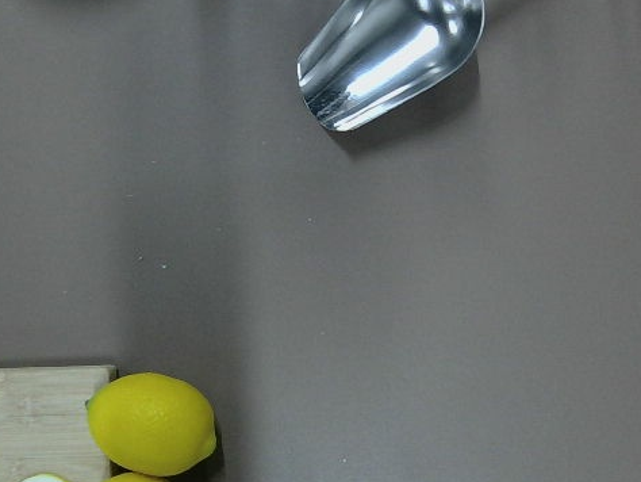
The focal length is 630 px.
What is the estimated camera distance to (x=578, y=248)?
0.464 metres

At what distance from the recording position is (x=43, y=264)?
19.27 inches

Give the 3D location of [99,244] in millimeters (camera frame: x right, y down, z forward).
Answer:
(-172, 3, 488)

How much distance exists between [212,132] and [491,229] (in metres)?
0.227

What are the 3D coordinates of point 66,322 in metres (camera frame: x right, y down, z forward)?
(-0.195, 0.063, 0.483)

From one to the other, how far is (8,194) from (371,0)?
31.8cm

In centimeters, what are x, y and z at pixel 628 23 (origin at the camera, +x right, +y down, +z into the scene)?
(23.7, -16.7, 47.8)

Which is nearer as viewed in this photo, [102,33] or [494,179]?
[494,179]

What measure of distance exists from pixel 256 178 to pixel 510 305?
0.215 m

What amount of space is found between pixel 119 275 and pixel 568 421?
35.3 centimetres

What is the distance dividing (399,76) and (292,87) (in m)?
0.085

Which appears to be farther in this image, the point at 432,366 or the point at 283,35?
the point at 283,35

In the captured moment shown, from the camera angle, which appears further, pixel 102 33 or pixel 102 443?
pixel 102 33

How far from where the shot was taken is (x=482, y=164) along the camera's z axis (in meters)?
0.475

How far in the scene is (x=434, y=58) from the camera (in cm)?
46.0

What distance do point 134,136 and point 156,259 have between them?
9.9cm

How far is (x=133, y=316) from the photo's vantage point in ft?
1.577

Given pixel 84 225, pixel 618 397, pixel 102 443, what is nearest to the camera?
pixel 102 443

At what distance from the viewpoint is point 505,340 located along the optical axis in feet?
1.513

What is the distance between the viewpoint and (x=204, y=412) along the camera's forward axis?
0.436m

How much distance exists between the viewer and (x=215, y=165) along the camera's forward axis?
0.489m

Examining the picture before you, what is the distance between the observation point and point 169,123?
49.4 cm

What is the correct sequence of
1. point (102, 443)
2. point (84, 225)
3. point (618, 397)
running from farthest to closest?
1. point (84, 225)
2. point (618, 397)
3. point (102, 443)
